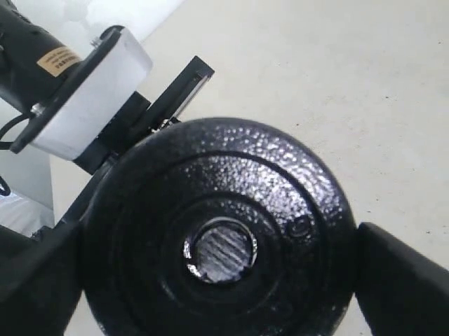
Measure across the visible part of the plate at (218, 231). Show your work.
True span ≈ 7.8 cm
Opposite edges: (84, 227), (355, 227)
Apparent span = 355 − 84 = 271 px
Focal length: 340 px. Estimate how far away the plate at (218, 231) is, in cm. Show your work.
Distance = focal length × true span / apparent span = 340 × 7.8 / 271 = 9.8 cm
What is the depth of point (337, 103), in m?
0.402
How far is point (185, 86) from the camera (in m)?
0.260
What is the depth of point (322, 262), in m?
0.100
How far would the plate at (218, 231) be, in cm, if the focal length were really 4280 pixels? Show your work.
Distance = focal length × true span / apparent span = 4280 × 7.8 / 271 = 123.2 cm
